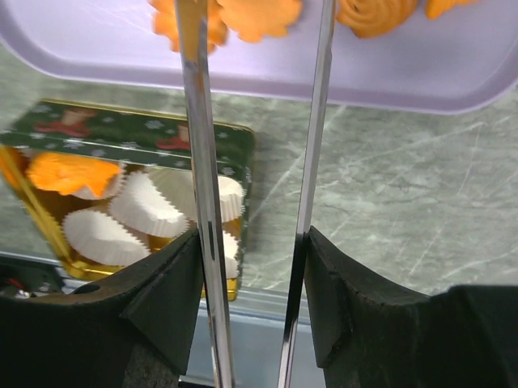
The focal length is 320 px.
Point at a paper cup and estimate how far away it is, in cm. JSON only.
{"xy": [139, 206], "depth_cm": 27.7}
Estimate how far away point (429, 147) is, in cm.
22.8
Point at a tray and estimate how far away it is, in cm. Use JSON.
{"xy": [448, 65], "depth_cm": 18.3}
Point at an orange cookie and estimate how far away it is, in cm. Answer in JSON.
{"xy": [254, 19], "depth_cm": 16.4}
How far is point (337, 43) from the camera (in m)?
0.182
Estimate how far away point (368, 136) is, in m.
0.227
